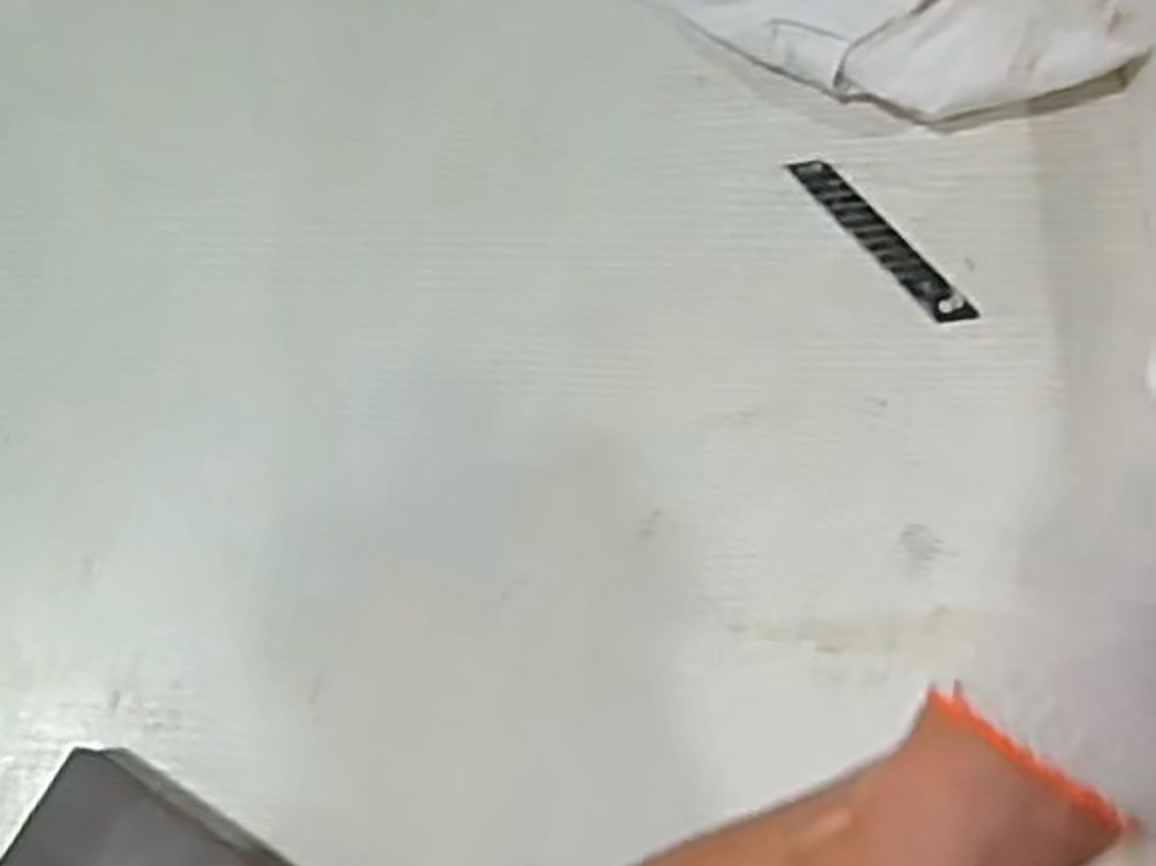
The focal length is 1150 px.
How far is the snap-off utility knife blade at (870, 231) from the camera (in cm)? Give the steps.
Edges: (801, 162), (962, 321)
Physical span ≈ 9.9 cm
Apparent span = sqrt((962 - 801)^2 + (321 - 162)^2) = 226 px
Distance from the camera = focal length * physical span / apparent span = 1150 * 9.9 / 226 = 50.4 cm
